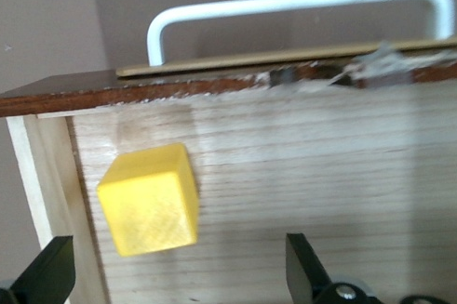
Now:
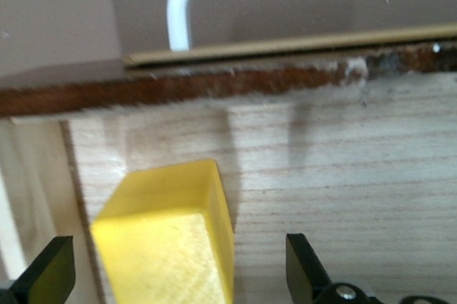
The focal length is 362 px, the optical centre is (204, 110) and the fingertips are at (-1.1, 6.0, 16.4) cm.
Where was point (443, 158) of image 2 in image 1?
[344, 138]
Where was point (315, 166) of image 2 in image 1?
[256, 146]
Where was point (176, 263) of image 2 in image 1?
[156, 212]
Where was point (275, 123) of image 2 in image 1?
[226, 115]
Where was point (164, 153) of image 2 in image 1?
[145, 140]
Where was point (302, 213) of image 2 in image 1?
[248, 181]
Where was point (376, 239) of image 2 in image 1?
[302, 198]
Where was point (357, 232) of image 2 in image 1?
[289, 194]
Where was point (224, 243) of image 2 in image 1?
[191, 200]
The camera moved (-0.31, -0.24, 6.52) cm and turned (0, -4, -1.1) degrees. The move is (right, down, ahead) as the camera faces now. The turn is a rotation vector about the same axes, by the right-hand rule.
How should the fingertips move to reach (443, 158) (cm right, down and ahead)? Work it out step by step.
Match in image 1: (344, 138)
Lens distortion: small
Without the rotation = (344, 138) rotated by (0, 4, 1.1) degrees = (373, 142)
Disparity in x = 373 − 443 = -70 px
Pixels from centre = 373 − 204 = 169 px
Depth = (focal length × move right − pixels from centre × move ahead) ÷ disparity = (362 × (-0.31) − 169 × 6.52) ÷ (-70) = (-112.22 − 1101.88) ÷ (-70) = -1214.1 ÷ (-70) = 17.3 cm
Right of the camera ≈ 11.6 cm
Down from the camera ≈ 2.3 cm
From the fingertips = (right, down, depth) − fingertips = (11.6, 2.3, 17.3) − (-1.1, 6.0, 16.4) = (12.7, -3.7, 0.9) cm
Would the fingertips close on that exact spot? no
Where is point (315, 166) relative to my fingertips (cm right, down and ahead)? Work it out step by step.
Match in image 1: (256, 146)
Lens distortion: small
Without the rotation = (256, 146) rotated by (0, 4, 1.1) degrees = (281, 148)
Disparity in x = 281 − 315 = -34 px
Pixels from centre = 281 − 204 = 77 px
Depth = (focal length × move right − pixels from centre × move ahead) ÷ disparity = (362 × (-0.31) − 77 × 6.52) ÷ (-34) = (-112.22 − 502.04) ÷ (-34) = -614.26 ÷ (-34) = 18.1 cm
Right of the camera = (x − centre x) × depth ÷ focal length = (315 − 204) × 18.1 ÷ 362 = 5.6 cm
Down from the camera = (y − centre y) × depth ÷ focal length = (166 − 110) × 18.1 ÷ 362 = 2.8 cm
From the fingertips = (right, down, depth) − fingertips = (5.6, 2.8, 18.1) − (-1.1, 6.0, 16.4) = (6.7, -3.2, 1.7) cm
Would the fingertips close on that exact spot? no
